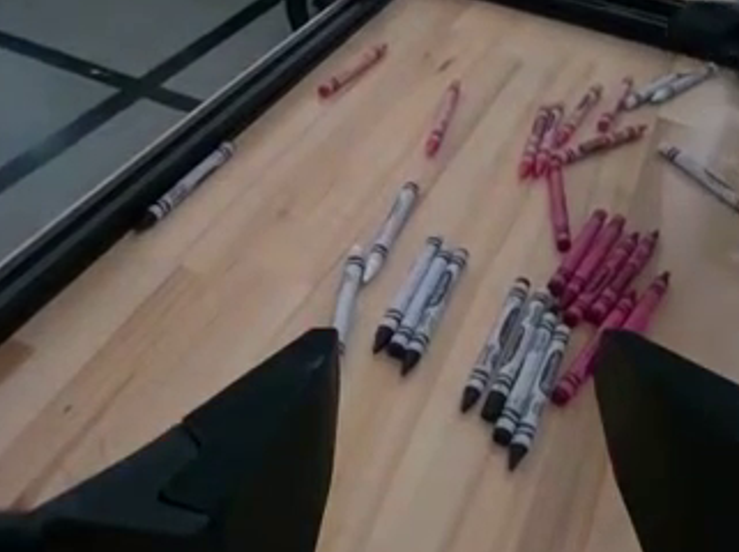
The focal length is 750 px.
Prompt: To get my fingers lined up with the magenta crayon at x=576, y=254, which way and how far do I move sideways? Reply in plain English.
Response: Best guess: 7.9 centimetres to the right.

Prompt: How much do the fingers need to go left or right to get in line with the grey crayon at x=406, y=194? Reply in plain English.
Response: That's 1.6 centimetres to the left.

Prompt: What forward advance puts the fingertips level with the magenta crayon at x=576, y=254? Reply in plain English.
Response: 29.4 centimetres forward.

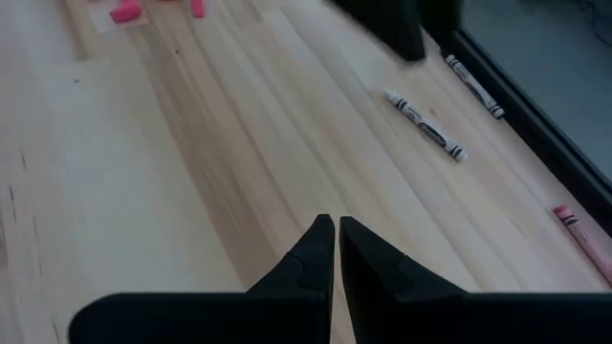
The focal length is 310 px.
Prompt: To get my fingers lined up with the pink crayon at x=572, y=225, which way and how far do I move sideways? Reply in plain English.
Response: Best guess: 20.0 centimetres to the right.

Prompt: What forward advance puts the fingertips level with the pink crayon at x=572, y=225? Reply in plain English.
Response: 12.3 centimetres forward.

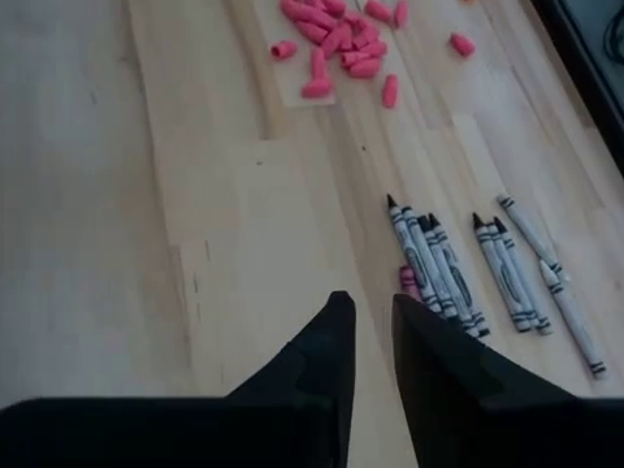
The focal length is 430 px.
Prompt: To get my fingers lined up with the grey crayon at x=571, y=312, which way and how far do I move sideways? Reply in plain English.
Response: Best guess: 15.8 centimetres to the right.

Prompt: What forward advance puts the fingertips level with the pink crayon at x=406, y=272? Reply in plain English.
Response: 16.2 centimetres forward.

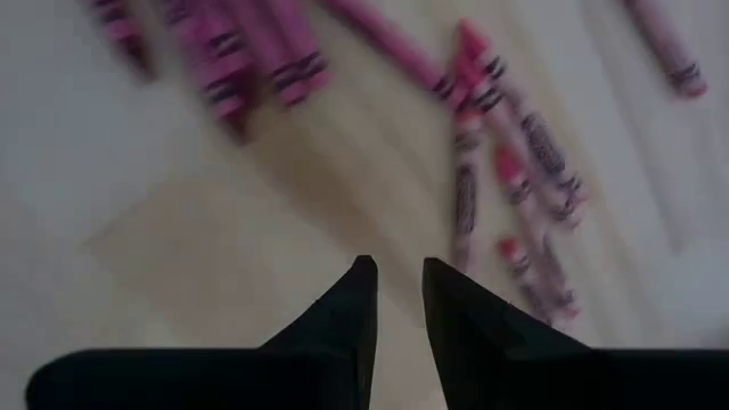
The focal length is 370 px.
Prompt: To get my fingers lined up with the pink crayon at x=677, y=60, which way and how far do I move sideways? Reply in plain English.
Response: Best guess: 12.2 centimetres to the right.

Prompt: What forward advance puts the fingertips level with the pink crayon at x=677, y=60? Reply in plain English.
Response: 7.5 centimetres forward.

